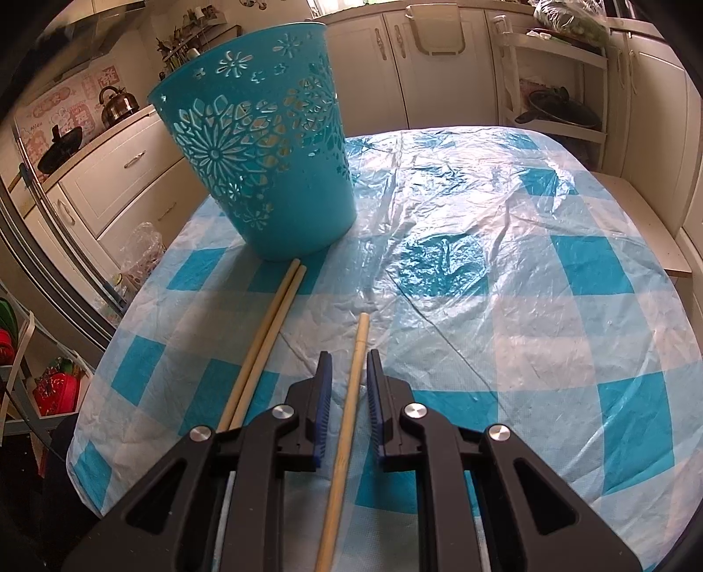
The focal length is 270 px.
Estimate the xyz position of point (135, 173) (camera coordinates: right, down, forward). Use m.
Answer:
(-0.987, -0.558, 0.837)

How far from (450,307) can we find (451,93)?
1.04 meters

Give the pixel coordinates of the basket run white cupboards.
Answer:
(440,66)

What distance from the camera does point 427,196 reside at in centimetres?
23.0

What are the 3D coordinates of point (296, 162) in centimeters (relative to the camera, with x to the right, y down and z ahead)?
(-3.5, -8.5, 15.5)

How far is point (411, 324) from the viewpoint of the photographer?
0.496 ft

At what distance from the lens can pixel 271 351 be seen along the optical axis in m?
0.16

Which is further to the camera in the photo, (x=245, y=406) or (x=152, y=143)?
(x=152, y=143)

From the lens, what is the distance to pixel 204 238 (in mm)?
280

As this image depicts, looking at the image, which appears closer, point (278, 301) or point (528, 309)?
point (528, 309)

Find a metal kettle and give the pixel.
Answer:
[117, 104]

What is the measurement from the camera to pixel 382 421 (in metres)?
0.08

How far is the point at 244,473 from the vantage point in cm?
5.3

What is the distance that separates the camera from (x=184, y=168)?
1.11m

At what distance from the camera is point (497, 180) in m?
0.23

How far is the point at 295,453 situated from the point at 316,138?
171mm

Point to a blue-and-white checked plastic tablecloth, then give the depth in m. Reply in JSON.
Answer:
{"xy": [505, 282], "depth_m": 0.152}

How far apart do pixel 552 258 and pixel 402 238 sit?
0.12 m

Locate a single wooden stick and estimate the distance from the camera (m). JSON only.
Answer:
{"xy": [352, 396], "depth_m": 0.128}

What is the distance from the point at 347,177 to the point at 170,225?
128.9cm

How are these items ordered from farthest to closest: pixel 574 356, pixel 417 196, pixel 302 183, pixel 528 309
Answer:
pixel 417 196 → pixel 302 183 → pixel 528 309 → pixel 574 356
